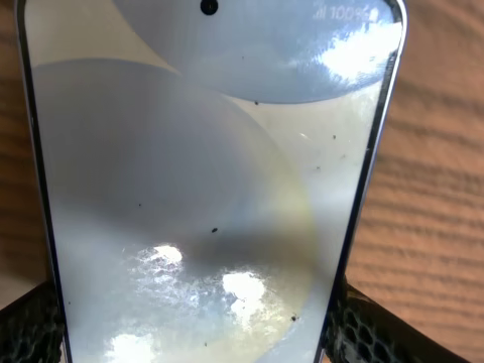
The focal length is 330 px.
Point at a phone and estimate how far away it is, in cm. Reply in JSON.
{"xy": [207, 101], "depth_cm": 7.1}
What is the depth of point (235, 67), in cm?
6.9
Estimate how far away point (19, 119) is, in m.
0.079
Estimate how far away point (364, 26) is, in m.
0.067
